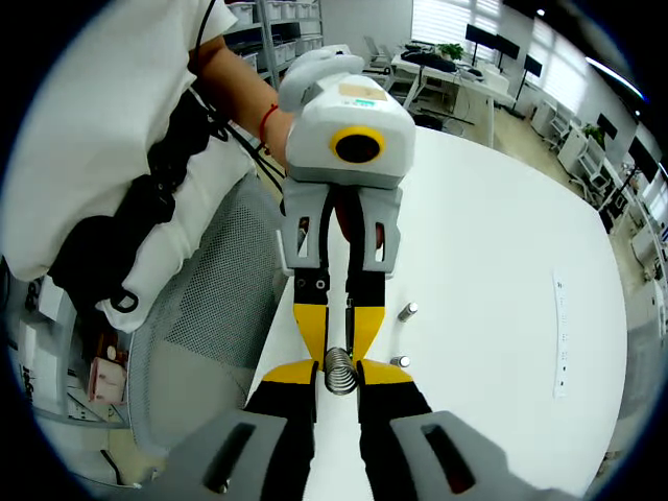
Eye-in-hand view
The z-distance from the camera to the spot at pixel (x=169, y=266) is eighteen centimetres.
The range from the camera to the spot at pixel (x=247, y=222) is thirty-two centimetres.
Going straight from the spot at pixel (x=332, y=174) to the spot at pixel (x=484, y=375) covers thirty-seven centimetres.
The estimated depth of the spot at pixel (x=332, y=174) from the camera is thirteen centimetres.
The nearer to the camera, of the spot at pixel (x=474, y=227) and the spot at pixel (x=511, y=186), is the spot at pixel (x=474, y=227).
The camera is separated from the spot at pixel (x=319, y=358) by thirteen centimetres.
